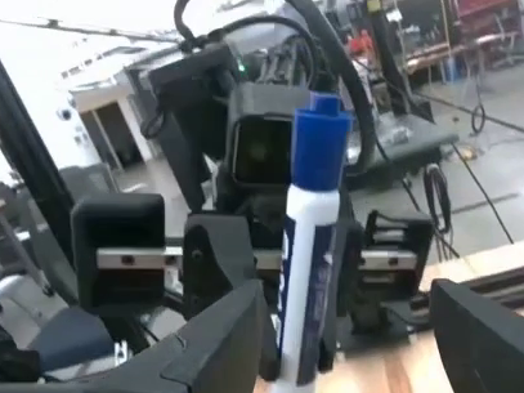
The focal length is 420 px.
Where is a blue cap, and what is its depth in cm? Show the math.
Pixel: (321, 123)
Edges: (315, 191), (325, 95)
Size in pixels = √((325 − 315)² + (191 − 95)²) = 97 px
Physical size ≈ 2.8 cm
Distance from the camera = focal length × physical size / size in pixels = 420 × 2.8 / 97 = 12.1 cm
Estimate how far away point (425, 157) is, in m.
1.008
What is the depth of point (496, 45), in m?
4.302
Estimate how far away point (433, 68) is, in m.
4.553
